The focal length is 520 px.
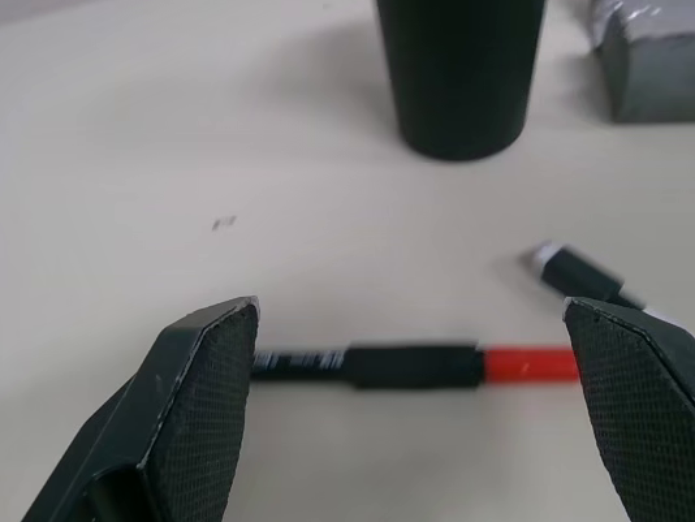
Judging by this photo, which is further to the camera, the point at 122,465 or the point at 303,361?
the point at 303,361

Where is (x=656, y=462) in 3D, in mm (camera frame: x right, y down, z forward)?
(43, 28, 69)

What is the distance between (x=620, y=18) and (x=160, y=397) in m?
0.249

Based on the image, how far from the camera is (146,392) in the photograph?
0.067 m

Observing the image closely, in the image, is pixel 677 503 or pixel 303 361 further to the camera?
pixel 303 361

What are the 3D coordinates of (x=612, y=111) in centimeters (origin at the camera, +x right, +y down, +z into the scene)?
(11.4, -6.4, 21.6)

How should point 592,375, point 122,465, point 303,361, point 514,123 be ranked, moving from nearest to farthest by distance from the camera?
point 122,465 → point 592,375 → point 303,361 → point 514,123

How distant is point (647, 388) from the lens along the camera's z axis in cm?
7.2

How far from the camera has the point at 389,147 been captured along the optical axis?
0.226 m

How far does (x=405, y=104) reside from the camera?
0.214m

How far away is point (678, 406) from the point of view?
65 millimetres

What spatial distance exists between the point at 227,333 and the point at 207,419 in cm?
1.6

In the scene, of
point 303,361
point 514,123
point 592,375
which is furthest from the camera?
point 514,123

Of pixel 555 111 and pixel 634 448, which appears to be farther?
pixel 555 111

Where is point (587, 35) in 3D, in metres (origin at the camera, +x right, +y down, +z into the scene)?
(0.117, -0.110, 0.246)

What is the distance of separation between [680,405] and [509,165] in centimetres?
15.5

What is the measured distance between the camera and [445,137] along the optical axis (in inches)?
8.23

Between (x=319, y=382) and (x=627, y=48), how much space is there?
182 mm

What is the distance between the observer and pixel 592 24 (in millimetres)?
248

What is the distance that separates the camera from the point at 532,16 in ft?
0.584

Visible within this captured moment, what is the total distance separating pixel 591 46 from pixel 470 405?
0.630 feet

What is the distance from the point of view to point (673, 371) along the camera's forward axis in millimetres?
68
